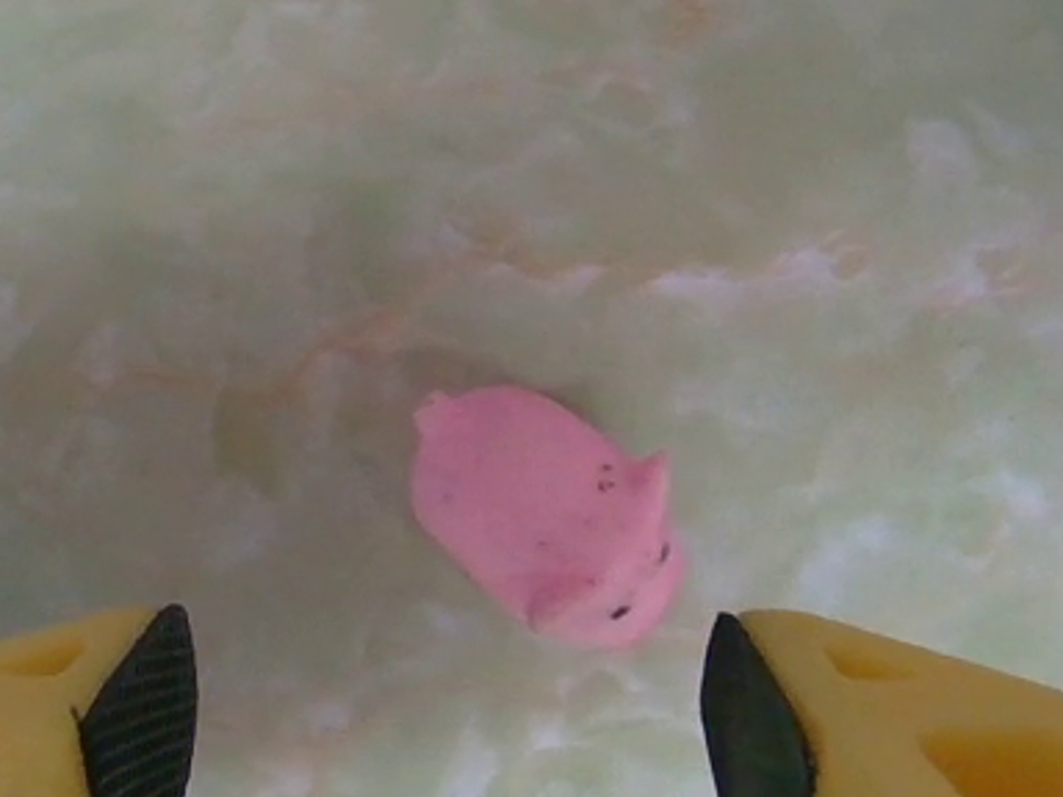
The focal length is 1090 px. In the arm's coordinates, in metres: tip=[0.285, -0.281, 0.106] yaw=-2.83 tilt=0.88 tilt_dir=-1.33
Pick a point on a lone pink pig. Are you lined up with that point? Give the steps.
Lone pink pig: pixel (546, 516)
Where the gripper would land if lowered vertically: (412, 632)
Error right in the picture ≈ 0.019 m
Error up in the picture ≈ 0.016 m
Picture right, in the arm's axes = (cos(yaw), sin(yaw)) = (cos(-2.83), sin(-2.83)) = (-0.952, -0.307)
Picture up, in the arm's axes = (-sin(yaw), cos(yaw)) = (0.307, -0.952)
Move = error right × picture right + error up × picture up = 0.019 × (-0.952, -0.307) + 0.016 × (0.307, -0.952) = (-0.013, -0.021) m
New position = tip + move = (0.285, -0.281) + (-0.013, -0.021) = (0.272, -0.302) m
Distance to move = √((-0.013)² + (-0.021)²) = 0.025 m
Lined up (within 0.02 m)? 0.025 ≥ 0.02, so no
